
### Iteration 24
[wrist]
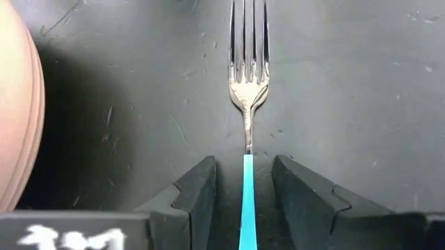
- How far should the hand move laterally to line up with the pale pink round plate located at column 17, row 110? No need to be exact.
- Left 9 centimetres.
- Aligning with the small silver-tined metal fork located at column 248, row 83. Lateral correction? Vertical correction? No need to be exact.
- Right 0 centimetres / up 4 centimetres.

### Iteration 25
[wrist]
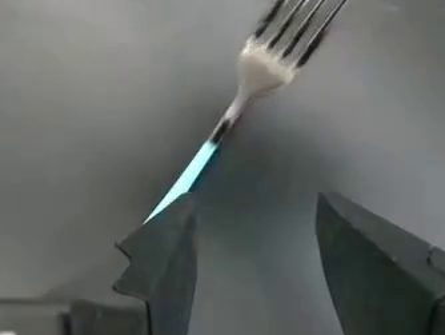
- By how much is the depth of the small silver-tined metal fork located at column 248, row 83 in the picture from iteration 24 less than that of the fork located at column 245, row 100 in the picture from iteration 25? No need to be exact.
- 4 centimetres.
